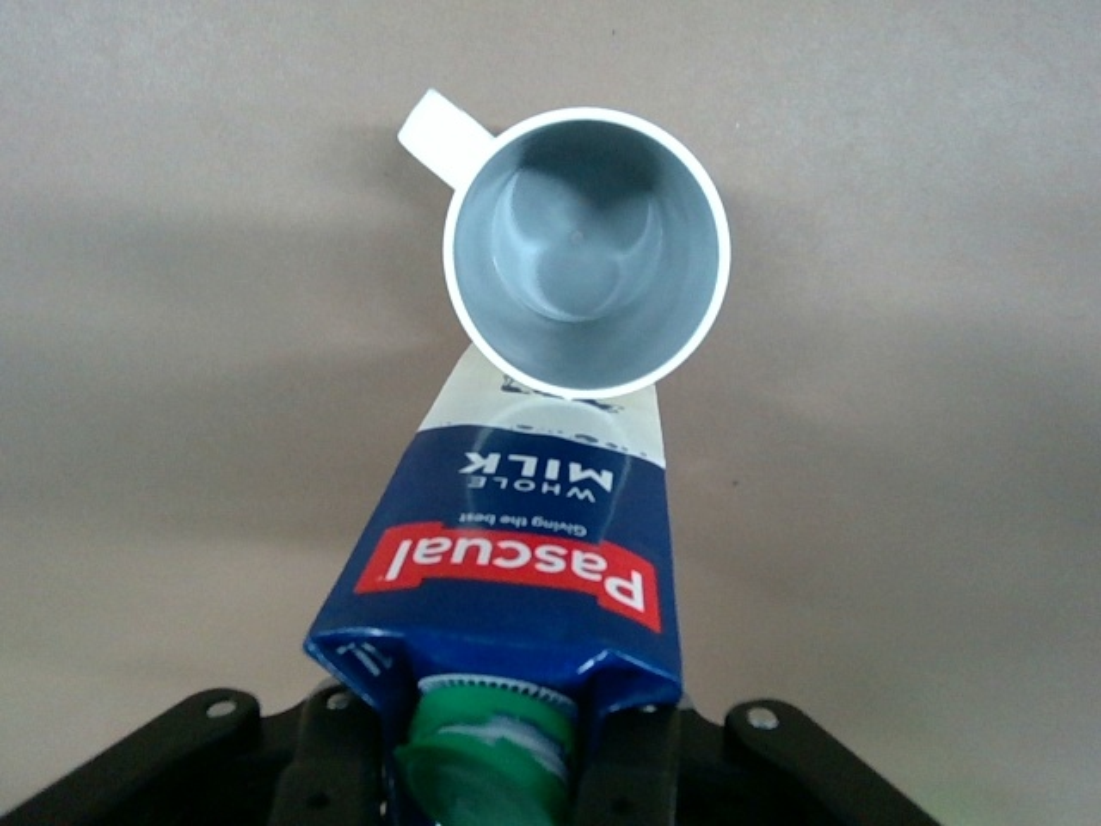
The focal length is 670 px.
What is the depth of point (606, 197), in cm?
25.9
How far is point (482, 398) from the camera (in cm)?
17.4
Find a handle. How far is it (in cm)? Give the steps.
Position in the image: (441, 136)
Opposite edges: (424, 165), (465, 114)
Apparent size = sqrt((465 - 424)**2 + (165 - 114)**2) = 65 px
Real size ~ 2.5 cm
Depth = focal length * real size / apparent size = 670 * 2.5 / 65 = 25.8 cm
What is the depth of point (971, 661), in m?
0.358
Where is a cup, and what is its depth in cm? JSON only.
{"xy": [587, 233], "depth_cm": 26.6}
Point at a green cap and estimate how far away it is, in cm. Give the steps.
Position in the image: (487, 756)
Opposite edges: (394, 750), (572, 750)
Apparent size = 572 - 394 = 178 px
Real size ~ 2.9 cm
Depth = focal length * real size / apparent size = 670 * 2.9 / 178 = 10.9 cm
